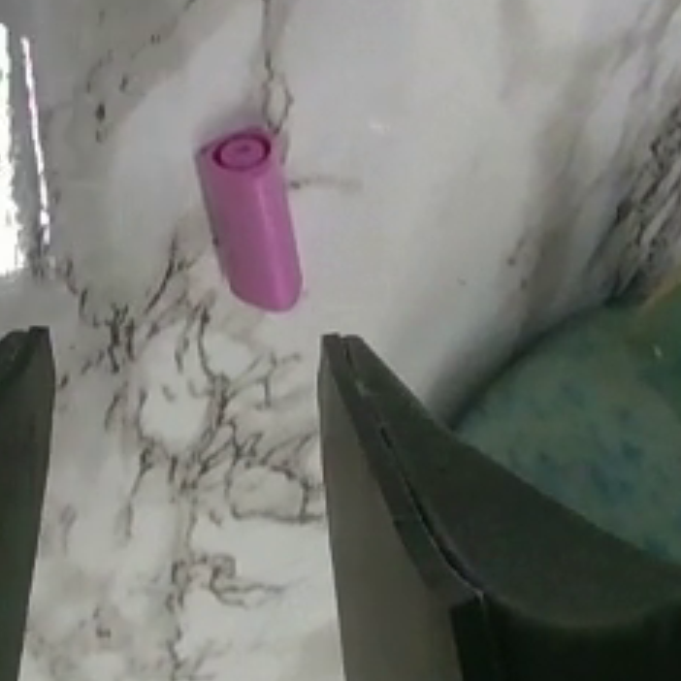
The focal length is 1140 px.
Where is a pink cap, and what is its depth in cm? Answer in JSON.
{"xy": [240, 167], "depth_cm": 17.7}
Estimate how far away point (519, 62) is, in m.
0.20
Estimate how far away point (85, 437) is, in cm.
20.8
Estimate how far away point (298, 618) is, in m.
0.28
